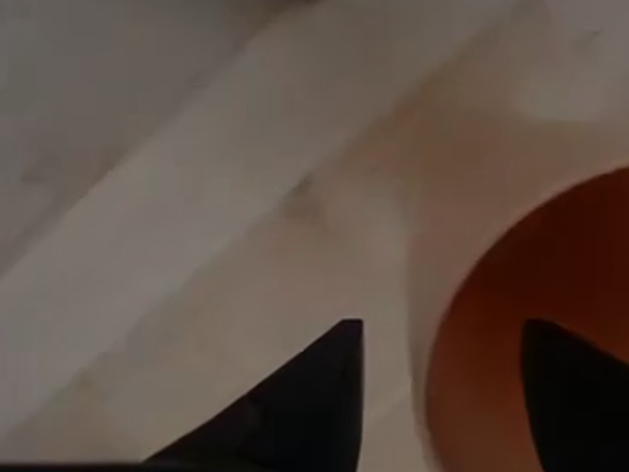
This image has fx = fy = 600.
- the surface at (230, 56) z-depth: 216 millimeters.
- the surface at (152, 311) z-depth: 253 millimeters.
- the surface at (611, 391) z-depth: 70 millimeters.
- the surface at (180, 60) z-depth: 218 millimeters.
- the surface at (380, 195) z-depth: 231 millimeters.
